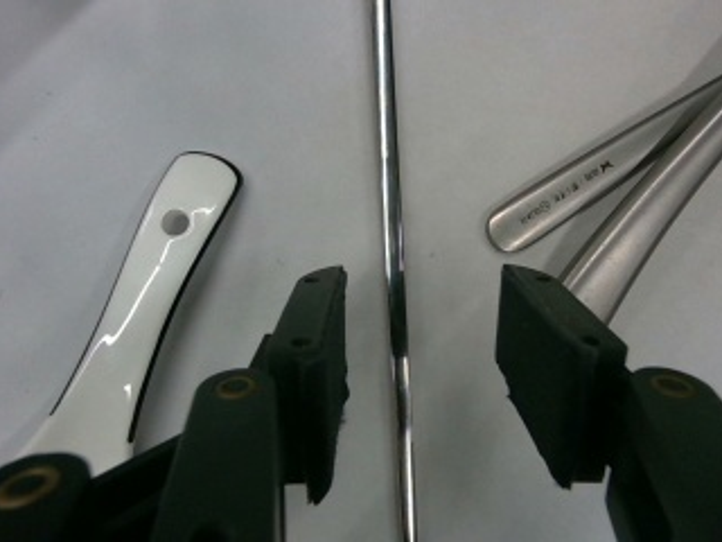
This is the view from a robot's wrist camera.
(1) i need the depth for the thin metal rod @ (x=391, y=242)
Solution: 12.8 cm
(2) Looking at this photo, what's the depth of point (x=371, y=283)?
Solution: 12.8 cm
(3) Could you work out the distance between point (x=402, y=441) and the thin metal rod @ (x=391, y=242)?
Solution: 5.2 cm
